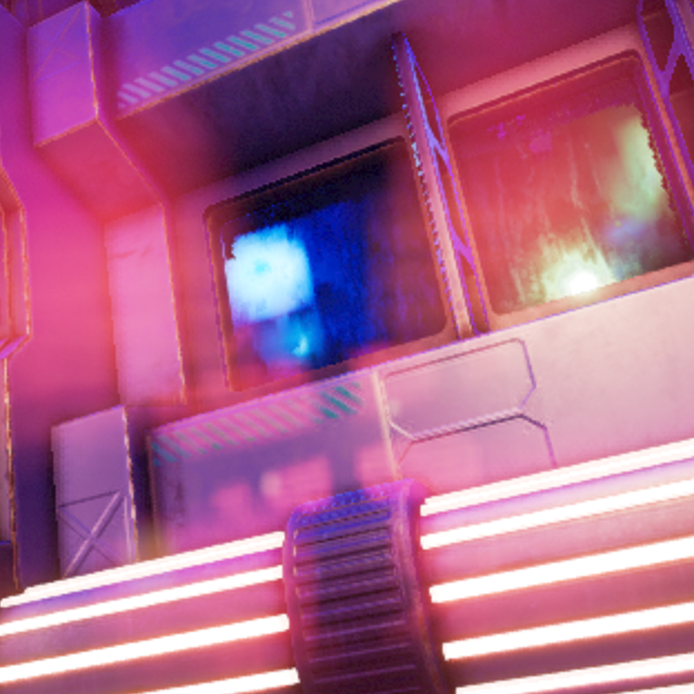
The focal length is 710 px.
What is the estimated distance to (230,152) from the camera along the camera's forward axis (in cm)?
405

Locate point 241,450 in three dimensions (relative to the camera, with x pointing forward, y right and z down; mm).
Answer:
(3001, -451, 455)

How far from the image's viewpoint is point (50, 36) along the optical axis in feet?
13.1

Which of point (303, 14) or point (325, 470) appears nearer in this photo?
point (325, 470)

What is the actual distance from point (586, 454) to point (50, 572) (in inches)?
87.1

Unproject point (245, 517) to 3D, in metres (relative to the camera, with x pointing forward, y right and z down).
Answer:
(2.89, -0.42, 0.72)

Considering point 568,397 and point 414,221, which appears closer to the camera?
point 568,397

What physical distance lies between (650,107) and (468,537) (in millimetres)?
2526

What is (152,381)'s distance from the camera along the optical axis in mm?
3760

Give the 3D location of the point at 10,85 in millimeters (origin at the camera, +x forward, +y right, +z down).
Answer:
(3755, -1688, -1276)

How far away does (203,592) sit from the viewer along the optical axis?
7.44 ft

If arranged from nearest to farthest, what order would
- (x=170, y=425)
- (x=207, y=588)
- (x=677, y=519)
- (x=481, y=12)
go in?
(x=677, y=519)
(x=207, y=588)
(x=170, y=425)
(x=481, y=12)

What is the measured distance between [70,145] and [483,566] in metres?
3.02

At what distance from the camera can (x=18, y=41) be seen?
13.0 feet

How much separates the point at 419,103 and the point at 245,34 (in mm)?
966

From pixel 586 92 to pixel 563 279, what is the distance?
1008 mm

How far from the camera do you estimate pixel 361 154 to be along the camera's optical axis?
3.99 meters

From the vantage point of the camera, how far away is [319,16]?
361 cm

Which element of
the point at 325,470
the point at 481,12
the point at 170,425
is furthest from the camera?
the point at 481,12

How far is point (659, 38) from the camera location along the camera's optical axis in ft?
11.6

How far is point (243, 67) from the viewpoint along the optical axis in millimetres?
3681

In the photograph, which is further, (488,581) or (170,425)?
(170,425)

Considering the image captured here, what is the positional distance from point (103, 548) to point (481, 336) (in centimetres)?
179
